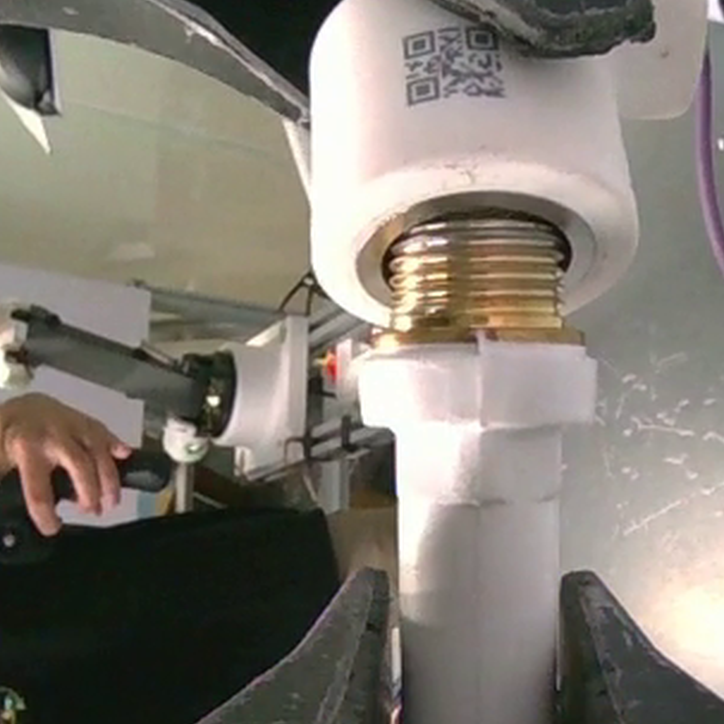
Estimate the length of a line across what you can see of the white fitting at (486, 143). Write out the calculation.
Physical size ≈ 3.4 cm
Endpoints: (311, 143), (620, 143)
Size in pixels = 620 - 311 = 309 px
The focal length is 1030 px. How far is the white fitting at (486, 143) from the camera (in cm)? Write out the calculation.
Distance from the camera = focal length × physical size / size in pixels = 1030 × 3.4 / 309 = 11.3 cm
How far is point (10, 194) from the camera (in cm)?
192.1
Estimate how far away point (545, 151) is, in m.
0.107
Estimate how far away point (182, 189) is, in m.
2.001
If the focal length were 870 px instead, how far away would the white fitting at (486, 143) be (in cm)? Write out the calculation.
Distance from the camera = focal length × physical size / size in pixels = 870 × 3.4 / 309 = 9.6 cm
